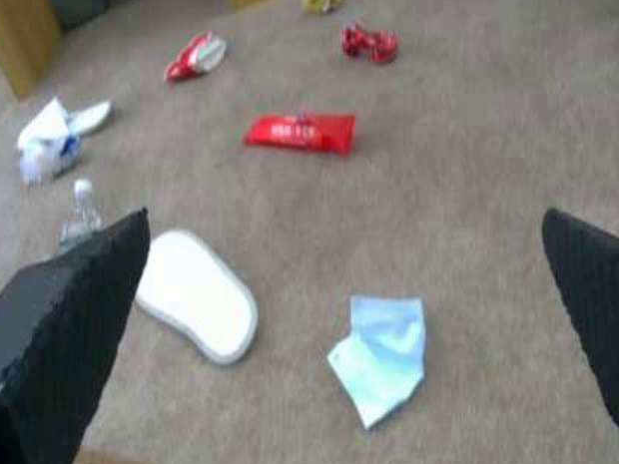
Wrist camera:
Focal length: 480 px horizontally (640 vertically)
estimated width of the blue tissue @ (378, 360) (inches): 4
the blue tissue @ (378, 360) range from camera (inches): 21
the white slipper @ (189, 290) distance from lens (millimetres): 679
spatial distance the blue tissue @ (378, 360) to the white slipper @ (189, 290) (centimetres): 29
